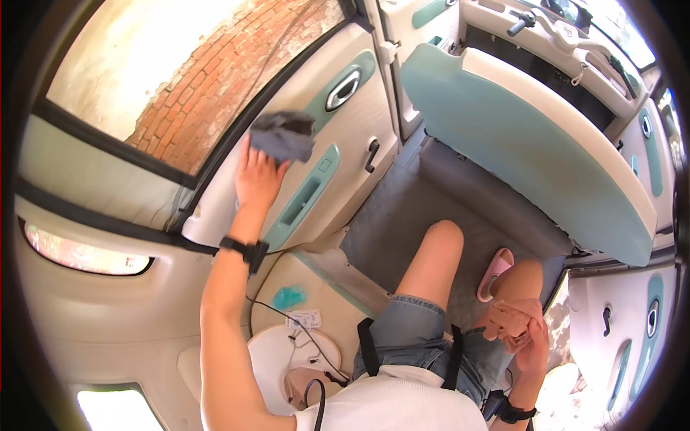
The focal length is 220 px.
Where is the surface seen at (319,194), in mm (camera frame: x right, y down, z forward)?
(-82, -46, 552)

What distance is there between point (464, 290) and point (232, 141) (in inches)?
37.77

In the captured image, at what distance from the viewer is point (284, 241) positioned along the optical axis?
54.9 cm

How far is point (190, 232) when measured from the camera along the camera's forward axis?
1.151 ft

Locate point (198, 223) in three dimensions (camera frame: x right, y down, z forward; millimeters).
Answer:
(-299, 22, 356)

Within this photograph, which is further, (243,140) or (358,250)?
(358,250)

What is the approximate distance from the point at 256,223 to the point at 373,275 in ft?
2.334

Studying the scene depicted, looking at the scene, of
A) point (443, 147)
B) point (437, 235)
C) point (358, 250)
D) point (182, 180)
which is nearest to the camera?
point (182, 180)

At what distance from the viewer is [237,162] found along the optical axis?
361mm

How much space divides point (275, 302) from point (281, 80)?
568mm

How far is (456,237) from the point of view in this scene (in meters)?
0.486

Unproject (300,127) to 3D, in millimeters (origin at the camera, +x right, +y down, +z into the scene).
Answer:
(-100, -165, 401)

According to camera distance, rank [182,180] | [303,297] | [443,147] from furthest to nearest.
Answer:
[443,147], [303,297], [182,180]

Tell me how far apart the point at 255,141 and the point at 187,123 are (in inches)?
41.51

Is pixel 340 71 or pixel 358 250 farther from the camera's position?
pixel 358 250

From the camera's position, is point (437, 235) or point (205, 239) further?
point (437, 235)

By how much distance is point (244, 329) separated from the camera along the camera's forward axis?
649 millimetres

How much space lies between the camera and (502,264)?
29.85 inches

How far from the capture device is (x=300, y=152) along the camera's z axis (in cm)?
39.8

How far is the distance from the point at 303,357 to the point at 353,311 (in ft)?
0.725

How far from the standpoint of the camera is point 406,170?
3.364 feet

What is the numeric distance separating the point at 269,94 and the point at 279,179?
0.170m

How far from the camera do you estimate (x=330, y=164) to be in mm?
553
